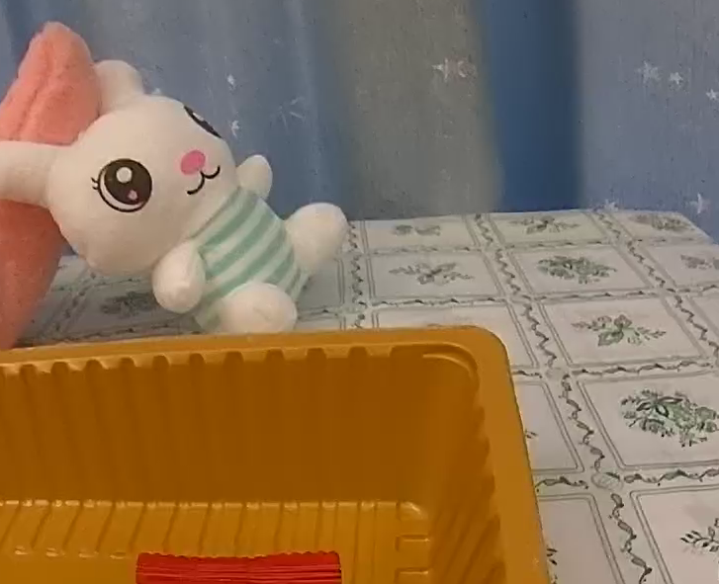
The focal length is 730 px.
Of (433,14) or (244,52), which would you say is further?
(244,52)

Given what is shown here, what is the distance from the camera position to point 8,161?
0.354 m

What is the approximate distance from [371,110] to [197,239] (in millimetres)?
256

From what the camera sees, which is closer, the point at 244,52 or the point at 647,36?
the point at 647,36

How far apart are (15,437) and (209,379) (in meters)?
0.093

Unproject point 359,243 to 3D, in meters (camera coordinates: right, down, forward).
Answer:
(0.000, -0.036, 0.543)

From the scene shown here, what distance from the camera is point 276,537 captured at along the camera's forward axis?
27.0 centimetres

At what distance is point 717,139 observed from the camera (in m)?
0.586

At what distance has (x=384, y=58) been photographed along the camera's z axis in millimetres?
561

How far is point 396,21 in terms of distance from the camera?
540 millimetres

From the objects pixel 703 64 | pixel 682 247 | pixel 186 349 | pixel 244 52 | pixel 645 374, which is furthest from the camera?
pixel 244 52

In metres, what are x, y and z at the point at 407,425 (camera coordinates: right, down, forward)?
(0.018, 0.049, 0.273)

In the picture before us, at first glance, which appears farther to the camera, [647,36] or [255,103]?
[255,103]

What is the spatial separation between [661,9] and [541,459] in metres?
0.438

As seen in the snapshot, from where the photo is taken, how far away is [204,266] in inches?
15.09

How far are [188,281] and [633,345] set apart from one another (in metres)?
0.241

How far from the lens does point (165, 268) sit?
37.6cm

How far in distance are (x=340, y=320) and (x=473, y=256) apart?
0.127 meters

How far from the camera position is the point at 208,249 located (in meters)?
0.385

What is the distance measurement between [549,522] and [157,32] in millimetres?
555

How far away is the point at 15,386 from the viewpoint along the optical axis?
0.911 feet

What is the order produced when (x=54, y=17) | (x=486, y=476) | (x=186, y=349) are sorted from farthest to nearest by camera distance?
(x=54, y=17), (x=186, y=349), (x=486, y=476)

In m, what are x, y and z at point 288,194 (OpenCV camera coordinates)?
(-0.064, -0.092, 0.690)
